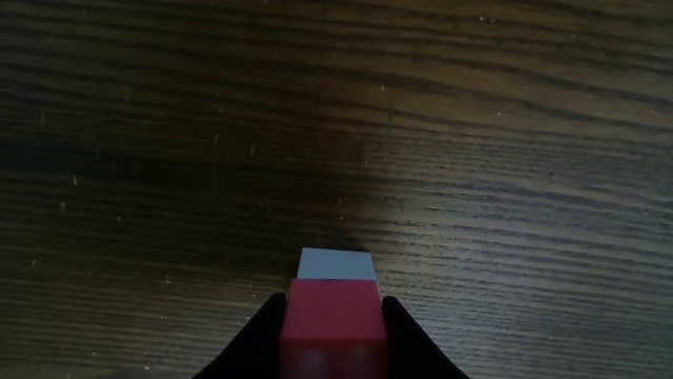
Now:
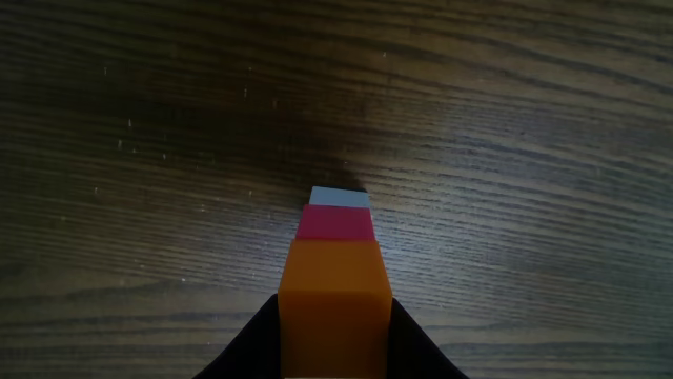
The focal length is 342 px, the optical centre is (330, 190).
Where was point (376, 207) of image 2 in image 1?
[382, 270]
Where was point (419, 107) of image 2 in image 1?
[427, 149]
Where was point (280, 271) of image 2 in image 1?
hidden
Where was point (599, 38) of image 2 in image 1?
[635, 60]
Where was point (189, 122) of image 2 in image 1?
[148, 177]
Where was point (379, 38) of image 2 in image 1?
[375, 69]
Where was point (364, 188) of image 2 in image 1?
[365, 248]
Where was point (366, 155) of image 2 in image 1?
[366, 207]
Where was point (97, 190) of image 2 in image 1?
[35, 263]
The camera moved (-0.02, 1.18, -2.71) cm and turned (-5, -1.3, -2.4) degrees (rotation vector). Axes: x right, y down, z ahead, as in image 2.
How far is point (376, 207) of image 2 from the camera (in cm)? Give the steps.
In image 1: (382, 270)
Lens distortion: small
With the camera's turn undone = (382, 270) rotated by (5, 1.3, 2.4) degrees = (386, 242)
Shift in y = 242 - 207 = 35 px
Pixels from centre = 242 - 190 = 52 px
Depth = (focal length * move down - pixels from centre * move ahead) / shift = (342 * 1.18 - 52 * (-2.71)) / 35 = (403.56 - (-140.92)) / 35 = 544.48 / 35 = 15.6 cm
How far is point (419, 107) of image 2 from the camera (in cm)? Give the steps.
In image 1: (427, 149)
Lens distortion: small
With the camera's turn undone = (427, 149) rotated by (5, 1.3, 2.4) degrees = (439, 122)
Shift in x = 439 - 419 = 20 px
Pixels from centre = 439 - 330 = 109 px
Depth = (focal length * move right - pixels from centre * move ahead) / shift = (342 * (-0.02) - 109 * (-2.71)) / 20 = (-6.84 - (-295.39)) / 20 = 288.55 / 20 = 14.4 cm
